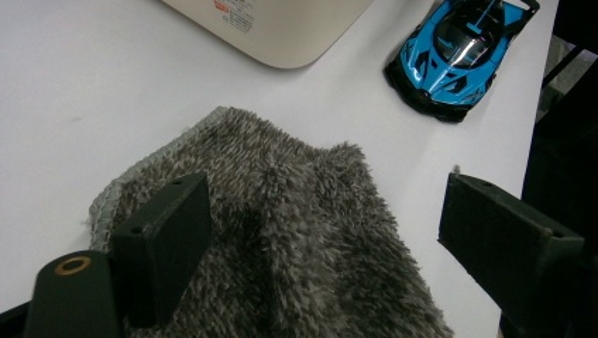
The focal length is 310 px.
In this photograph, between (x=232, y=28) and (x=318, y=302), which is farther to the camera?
(x=232, y=28)

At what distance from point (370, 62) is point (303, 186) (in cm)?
16.0

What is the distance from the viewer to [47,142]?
0.524 feet

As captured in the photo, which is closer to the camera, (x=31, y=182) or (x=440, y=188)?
(x=31, y=182)

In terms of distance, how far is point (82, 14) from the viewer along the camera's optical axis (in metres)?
0.200

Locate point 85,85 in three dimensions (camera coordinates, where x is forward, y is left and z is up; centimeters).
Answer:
(17.9, 12.6, 5.0)

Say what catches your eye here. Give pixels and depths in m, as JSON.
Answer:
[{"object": "cloth", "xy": [296, 238], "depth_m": 0.096}]

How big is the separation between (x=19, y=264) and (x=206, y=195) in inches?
4.31

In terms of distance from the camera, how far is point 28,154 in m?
0.156

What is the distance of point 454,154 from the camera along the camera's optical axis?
20.8 cm

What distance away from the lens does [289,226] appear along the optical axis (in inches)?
3.83

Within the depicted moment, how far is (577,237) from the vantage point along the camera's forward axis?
2.46 inches

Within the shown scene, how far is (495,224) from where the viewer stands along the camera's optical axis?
0.074m

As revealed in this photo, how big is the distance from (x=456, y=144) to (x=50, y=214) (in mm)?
241

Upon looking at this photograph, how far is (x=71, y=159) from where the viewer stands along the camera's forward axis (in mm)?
158

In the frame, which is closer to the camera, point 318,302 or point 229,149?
point 318,302

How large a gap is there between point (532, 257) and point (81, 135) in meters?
0.199

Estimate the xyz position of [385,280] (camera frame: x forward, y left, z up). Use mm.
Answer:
(111, -31, -41)
